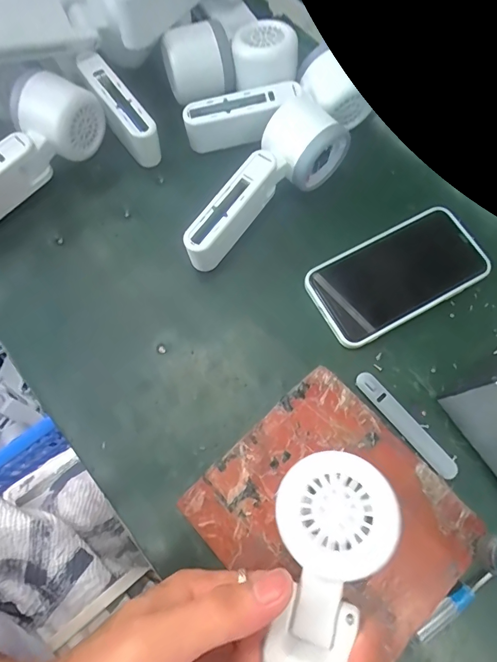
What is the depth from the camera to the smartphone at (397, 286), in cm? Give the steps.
Edge pixels: (322, 316), (470, 234)
Actual span parallel to the image plane ≈ 13.8 cm
Span in pixels = √((470 − 322)² + (316 − 234)²) = 169 px
Focal length ≈ 400 px
Distance = focal length × actual span / span in pixels = 400 × 13.8 / 169 = 32.7 cm
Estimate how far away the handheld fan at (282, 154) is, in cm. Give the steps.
Edge pixels: (327, 112), (199, 271)
Actual span parallel to the image plane ≈ 16.6 cm
Span in pixels = √((327 − 199)² + (271 − 112)²) = 204 px
Distance = focal length × actual span / span in pixels = 400 × 16.6 / 204 = 32.5 cm
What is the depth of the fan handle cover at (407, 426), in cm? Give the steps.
Edge pixels: (358, 375), (455, 477)
Actual span parallel to the image plane ≈ 10.5 cm
Span in pixels = √((455 − 358)² + (477 − 375)²) = 141 px
Distance = focal length × actual span / span in pixels = 400 × 10.5 / 141 = 29.8 cm
